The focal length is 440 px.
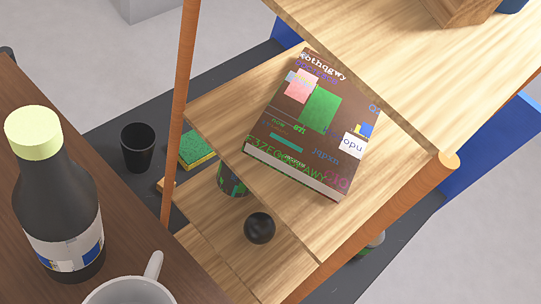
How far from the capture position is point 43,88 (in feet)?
6.712

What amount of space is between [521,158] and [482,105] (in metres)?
2.645

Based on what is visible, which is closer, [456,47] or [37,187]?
[37,187]

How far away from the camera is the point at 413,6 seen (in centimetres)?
35.2

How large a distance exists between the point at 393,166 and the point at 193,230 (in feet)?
1.579

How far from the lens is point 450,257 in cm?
210.2

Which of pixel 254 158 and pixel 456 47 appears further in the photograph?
pixel 254 158

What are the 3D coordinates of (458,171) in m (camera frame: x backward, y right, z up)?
(-1.041, 0.443, -0.045)

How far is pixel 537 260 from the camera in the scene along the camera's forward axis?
2223mm

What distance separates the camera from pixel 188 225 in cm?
88.8

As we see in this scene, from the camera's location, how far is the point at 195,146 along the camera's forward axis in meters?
0.965

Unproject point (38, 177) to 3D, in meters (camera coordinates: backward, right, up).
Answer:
(-0.289, -0.152, -0.017)

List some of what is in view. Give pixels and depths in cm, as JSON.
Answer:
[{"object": "mug", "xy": [134, 288], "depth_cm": 40.1}, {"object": "cup", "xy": [137, 141], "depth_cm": 91.8}, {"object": "book", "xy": [314, 127], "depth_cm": 51.4}, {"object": "ball", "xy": [259, 228], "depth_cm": 63.7}]

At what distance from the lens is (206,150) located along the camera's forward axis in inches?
38.10

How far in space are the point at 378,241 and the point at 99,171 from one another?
22.63 inches

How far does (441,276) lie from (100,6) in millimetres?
2222

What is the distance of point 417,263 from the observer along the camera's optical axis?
6.699 feet

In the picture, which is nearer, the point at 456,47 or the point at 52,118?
the point at 52,118
